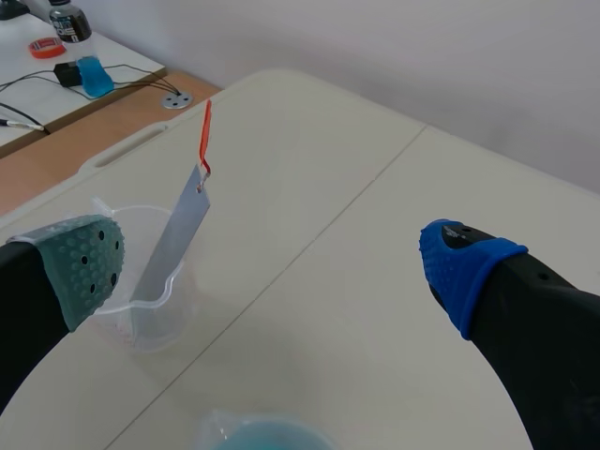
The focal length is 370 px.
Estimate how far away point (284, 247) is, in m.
0.360
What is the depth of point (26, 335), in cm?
7.8
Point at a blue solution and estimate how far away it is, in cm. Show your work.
Pixel: (97, 82)
Edge pixels: (83, 81), (104, 70)
Size in pixels = sqrt((104 - 83)^2 + (81 - 70)^2) = 24 px
Real size ≈ 5.8 cm
Depth = focal length * real size / size in pixels = 370 * 5.8 / 24 = 89.4 cm
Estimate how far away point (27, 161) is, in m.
0.761
